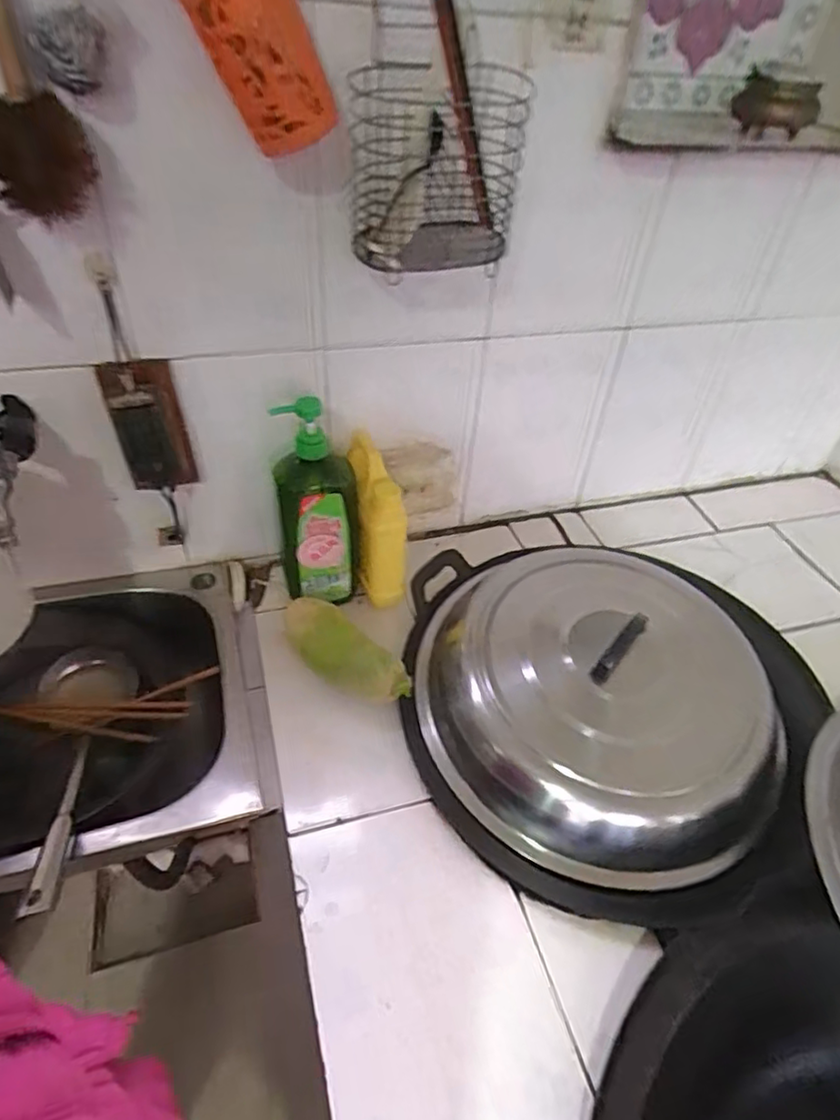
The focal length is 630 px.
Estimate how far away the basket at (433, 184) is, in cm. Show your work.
Edge pixels: (426, 63), (426, 272)
True size: about 19.0 cm
Size in pixels = 272 - 63 = 209 px
Depth = focal length * true size / size in pixels = 630 * 19.0 / 209 = 57.3 cm
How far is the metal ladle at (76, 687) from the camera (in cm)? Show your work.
Edge pixels: (121, 653), (17, 918)
True size: about 29.7 cm
Size in pixels = sqrt((121 - 17)^2 + (918 - 653)^2) = 285 px
Depth = focal length * true size / size in pixels = 630 * 29.7 / 285 = 65.7 cm
